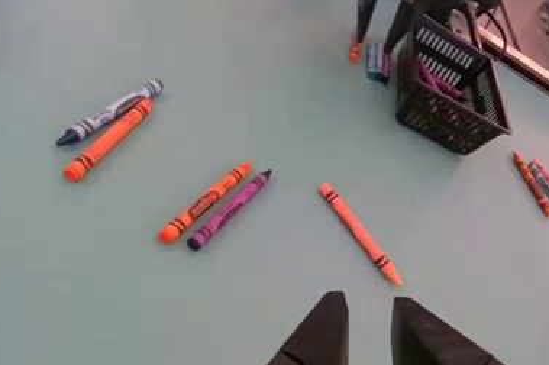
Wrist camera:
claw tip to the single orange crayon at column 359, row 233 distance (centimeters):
22.3
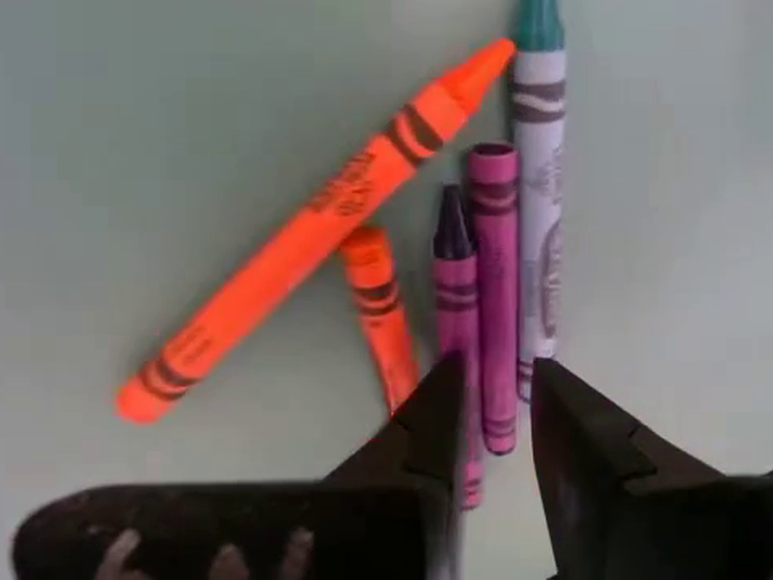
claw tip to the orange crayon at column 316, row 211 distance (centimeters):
5.1
